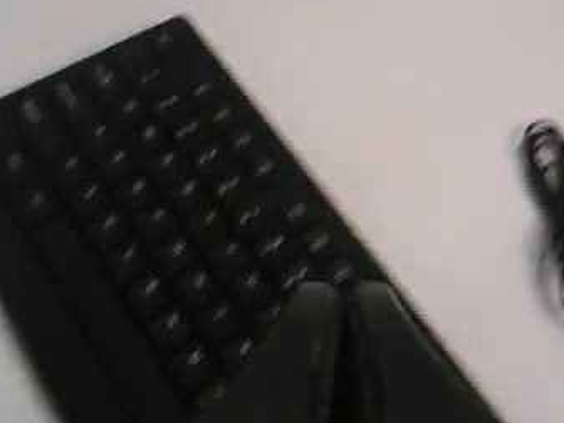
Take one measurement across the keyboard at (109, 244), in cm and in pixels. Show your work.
Real size ~ 14.9 cm
Opposite edges: (9, 318), (269, 127)
Size in the image = sqrt((269 - 9)**2 + (318 - 127)**2) = 323 px
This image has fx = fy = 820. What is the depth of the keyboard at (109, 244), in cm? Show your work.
Distance from the camera = focal length * real size / size in the image = 820 * 14.9 / 323 = 37.8 cm
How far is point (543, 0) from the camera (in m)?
0.52
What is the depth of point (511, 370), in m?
0.39
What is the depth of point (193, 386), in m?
0.35
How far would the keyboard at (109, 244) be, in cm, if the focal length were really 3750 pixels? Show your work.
Distance from the camera = focal length * real size / size in the image = 3750 * 14.9 / 323 = 173.0 cm
